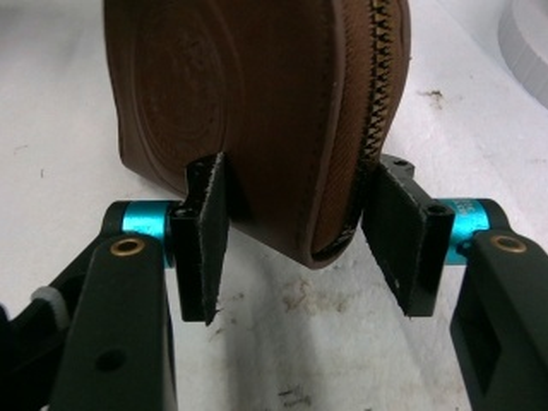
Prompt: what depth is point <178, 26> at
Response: about 4.3 inches

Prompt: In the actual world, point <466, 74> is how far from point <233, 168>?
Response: about 5.7 inches

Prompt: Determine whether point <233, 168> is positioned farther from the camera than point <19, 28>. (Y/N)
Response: N

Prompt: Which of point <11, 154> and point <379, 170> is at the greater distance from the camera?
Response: point <11, 154>

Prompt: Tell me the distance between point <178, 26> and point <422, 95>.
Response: about 4.7 inches

